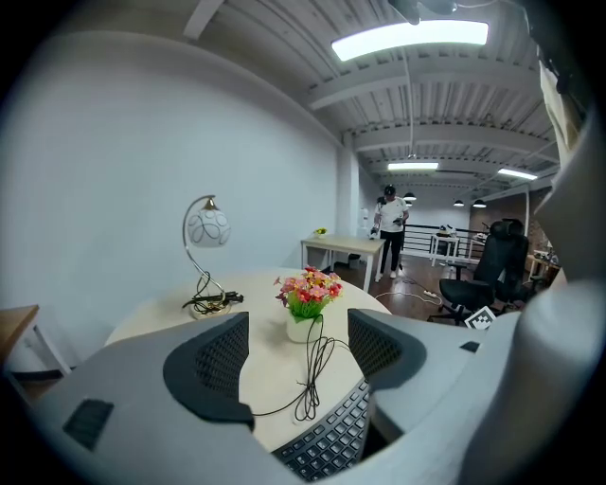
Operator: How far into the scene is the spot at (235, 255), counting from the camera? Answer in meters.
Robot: About 1.300m
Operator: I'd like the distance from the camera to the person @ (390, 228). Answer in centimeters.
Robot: About 234.3cm
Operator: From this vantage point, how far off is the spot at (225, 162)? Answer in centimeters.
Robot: About 107.6cm
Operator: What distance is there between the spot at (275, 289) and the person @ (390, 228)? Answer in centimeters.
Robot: About 246.1cm
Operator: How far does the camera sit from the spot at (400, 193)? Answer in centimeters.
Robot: About 521.6cm
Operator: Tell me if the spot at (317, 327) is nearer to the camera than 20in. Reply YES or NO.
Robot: YES
